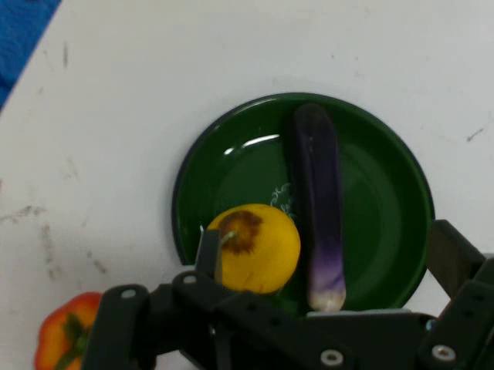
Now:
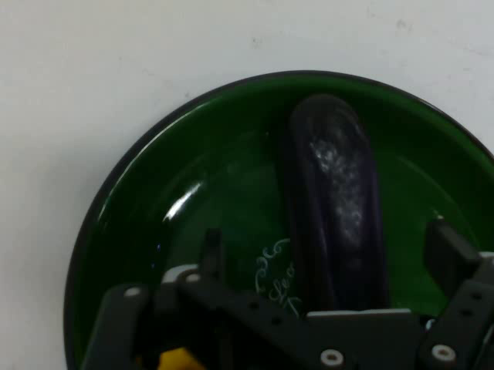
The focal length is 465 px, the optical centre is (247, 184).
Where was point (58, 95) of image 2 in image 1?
[170, 102]
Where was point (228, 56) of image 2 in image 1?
[263, 86]
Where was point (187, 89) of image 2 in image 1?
[241, 102]
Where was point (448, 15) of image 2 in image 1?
[386, 71]
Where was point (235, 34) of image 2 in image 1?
[268, 74]
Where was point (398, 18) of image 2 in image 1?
[358, 71]
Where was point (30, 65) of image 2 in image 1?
[155, 85]
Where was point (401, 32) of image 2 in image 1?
[360, 78]
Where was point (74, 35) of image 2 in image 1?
[179, 70]
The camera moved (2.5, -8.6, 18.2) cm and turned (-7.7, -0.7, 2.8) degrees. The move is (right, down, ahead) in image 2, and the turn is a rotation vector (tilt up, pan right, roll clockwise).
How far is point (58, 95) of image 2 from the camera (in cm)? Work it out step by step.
In image 1: (170, 102)
Lens distortion: small
Without the rotation = (170, 102) rotated by (7.7, 0.7, -2.8) degrees = (168, 40)
Parallax in x = 168 - 58 = 110 px
Pixels from centre = 168 - 247 = -79 px
Depth = (focal length * move right - pixels from centre * move ahead) / parallax = (465 * 2.5 - (-79) * 18.2) / 110 = (1162.5 - (-1437.8)) / 110 = 2600.3 / 110 = 23.6 cm
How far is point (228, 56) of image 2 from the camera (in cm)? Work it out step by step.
In image 1: (263, 86)
Lens distortion: small
Without the rotation = (263, 86) rotated by (7.7, 0.7, -2.8) degrees = (263, 18)
Parallax in y = 18 - 56 = -38 px
Pixels from centre = 18 - 184 = -166 px
Depth = (focal length * move down - pixels from centre * move ahead) / parallax = (465 * (-8.6) - (-166) * 18.2) / (-38) = (-3999 - (-3021.2)) / (-38) = -977.8 / (-38) = 25.7 cm
